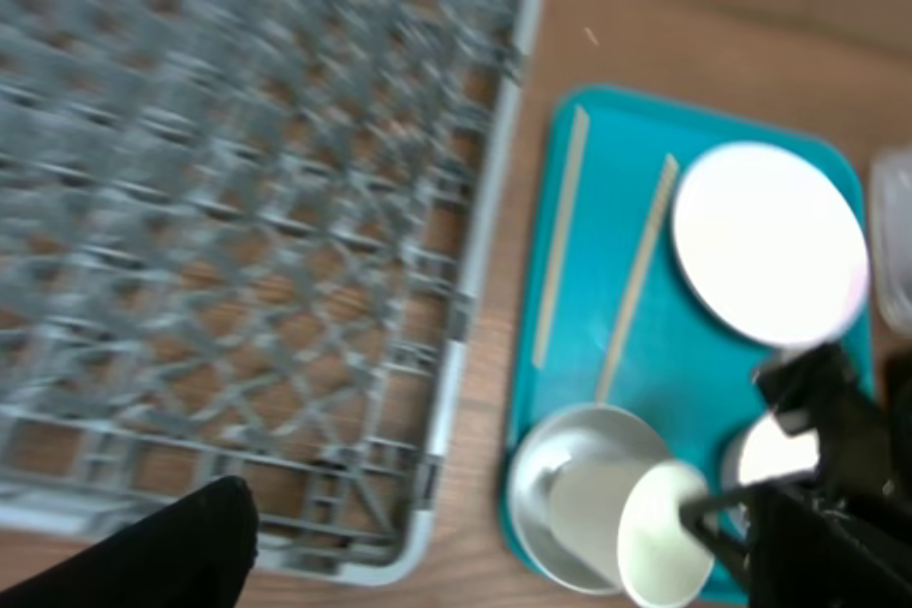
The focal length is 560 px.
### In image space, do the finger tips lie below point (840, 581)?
No.

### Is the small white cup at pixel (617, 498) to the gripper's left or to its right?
Right.

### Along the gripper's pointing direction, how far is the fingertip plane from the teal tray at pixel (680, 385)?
30.8 centimetres.

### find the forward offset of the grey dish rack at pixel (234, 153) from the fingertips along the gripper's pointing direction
35.8 centimetres.

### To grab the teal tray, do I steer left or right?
Right.

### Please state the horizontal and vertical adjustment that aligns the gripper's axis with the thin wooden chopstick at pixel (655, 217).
12.4 centimetres to the right, then 7.0 centimetres down.

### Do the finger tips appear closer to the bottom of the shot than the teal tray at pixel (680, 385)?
Yes.

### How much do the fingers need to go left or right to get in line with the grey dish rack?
21.2 centimetres to the left.

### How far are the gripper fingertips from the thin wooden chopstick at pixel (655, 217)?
42.9 centimetres.

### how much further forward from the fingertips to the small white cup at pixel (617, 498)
16.1 centimetres.

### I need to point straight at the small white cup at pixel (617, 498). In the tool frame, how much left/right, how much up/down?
5.8 centimetres to the right, then 15.8 centimetres down.

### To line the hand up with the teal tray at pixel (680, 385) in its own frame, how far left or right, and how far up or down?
13.5 centimetres to the right, then 18.1 centimetres down.

